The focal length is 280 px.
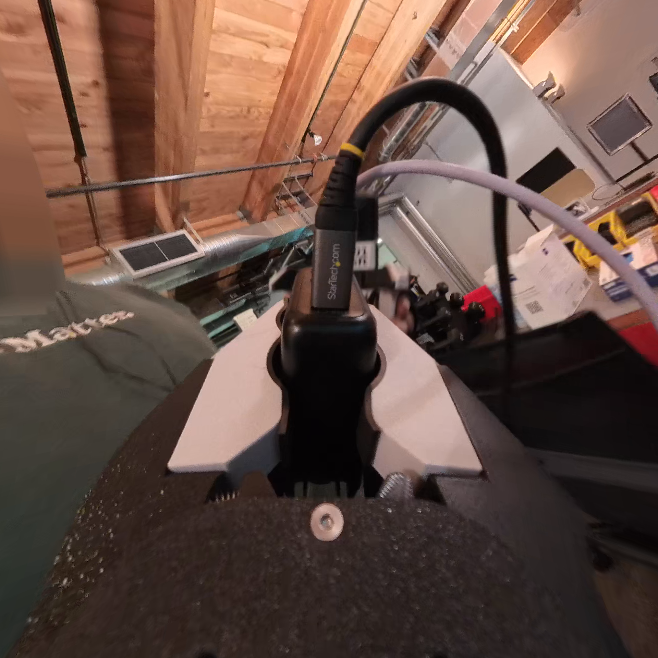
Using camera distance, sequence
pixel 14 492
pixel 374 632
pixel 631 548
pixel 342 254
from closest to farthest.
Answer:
pixel 374 632 < pixel 342 254 < pixel 14 492 < pixel 631 548

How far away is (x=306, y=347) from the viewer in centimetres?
8.1

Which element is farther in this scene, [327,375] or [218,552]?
[327,375]

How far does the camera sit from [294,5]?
7.341ft

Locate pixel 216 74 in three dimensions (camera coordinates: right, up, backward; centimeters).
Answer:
(-93.7, 211.0, -228.9)

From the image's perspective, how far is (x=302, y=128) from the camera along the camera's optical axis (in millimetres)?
2905

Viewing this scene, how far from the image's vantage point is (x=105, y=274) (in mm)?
2335

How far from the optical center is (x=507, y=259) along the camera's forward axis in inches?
5.92

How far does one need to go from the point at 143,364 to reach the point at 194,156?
9.007 feet

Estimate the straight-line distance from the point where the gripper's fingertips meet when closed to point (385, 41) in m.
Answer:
4.413

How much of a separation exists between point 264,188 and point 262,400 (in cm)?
406.8

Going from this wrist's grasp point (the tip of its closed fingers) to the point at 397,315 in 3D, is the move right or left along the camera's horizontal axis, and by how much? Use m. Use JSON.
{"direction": "right", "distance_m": 0.062}

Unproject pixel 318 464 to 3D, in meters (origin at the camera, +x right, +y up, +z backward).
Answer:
(-0.004, -0.048, -0.098)

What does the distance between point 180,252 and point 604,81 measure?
729.5 centimetres

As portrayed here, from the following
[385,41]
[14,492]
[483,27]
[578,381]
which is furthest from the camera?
[385,41]

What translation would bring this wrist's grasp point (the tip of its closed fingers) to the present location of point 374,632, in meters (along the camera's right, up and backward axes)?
(0.006, -0.057, 0.114)

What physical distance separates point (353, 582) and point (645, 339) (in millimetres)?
963

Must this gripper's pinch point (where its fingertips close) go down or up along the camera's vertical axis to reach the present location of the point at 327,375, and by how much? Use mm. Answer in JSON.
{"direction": "down", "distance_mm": 28}

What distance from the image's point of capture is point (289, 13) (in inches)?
89.24

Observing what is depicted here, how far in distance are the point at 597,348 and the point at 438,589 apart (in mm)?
479

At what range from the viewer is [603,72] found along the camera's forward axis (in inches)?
183.61

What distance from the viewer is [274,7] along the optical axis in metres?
2.150

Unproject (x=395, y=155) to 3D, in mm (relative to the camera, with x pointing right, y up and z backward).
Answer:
(1077, 2813, -4482)

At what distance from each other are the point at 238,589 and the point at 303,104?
3524mm

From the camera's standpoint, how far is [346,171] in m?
0.077

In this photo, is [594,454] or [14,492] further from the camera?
[594,454]
